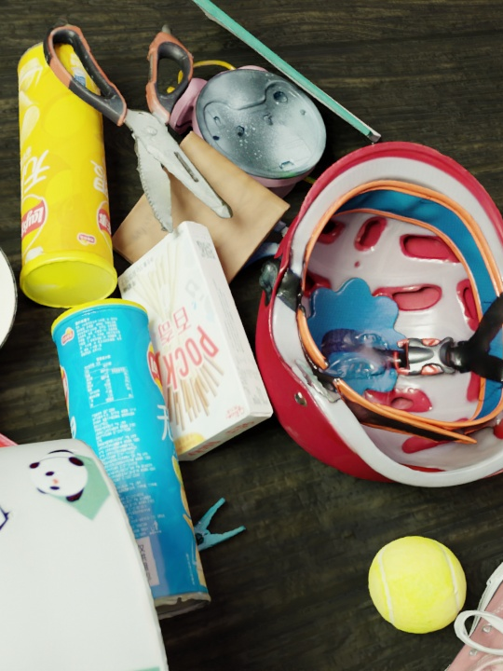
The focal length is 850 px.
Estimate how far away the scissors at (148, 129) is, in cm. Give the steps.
Opposite edges: (69, 24), (216, 214)
Actual span parallel to the image plane ~ 18.6 cm
Span in pixels = sqrt((216 - 69)**2 + (214 - 24)**2) = 240 px
Distance from the camera = focal length * actual span / span in pixels = 850 * 18.6 / 240 = 65.9 cm
